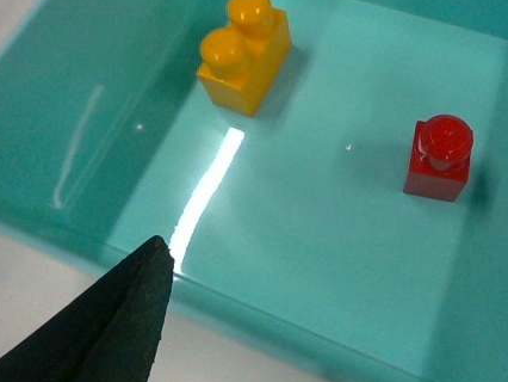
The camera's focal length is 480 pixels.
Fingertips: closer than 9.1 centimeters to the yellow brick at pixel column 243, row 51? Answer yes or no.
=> no
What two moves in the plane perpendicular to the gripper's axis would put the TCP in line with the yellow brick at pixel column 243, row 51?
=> left: 5.6 centimeters, down: 2.5 centimeters
